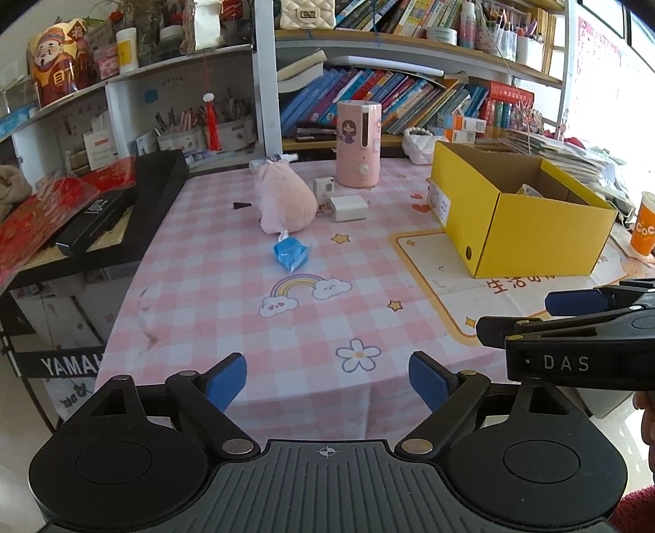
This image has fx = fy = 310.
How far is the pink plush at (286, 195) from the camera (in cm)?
43.1
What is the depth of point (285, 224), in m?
0.405
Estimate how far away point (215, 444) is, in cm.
6.0
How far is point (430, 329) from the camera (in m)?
0.295
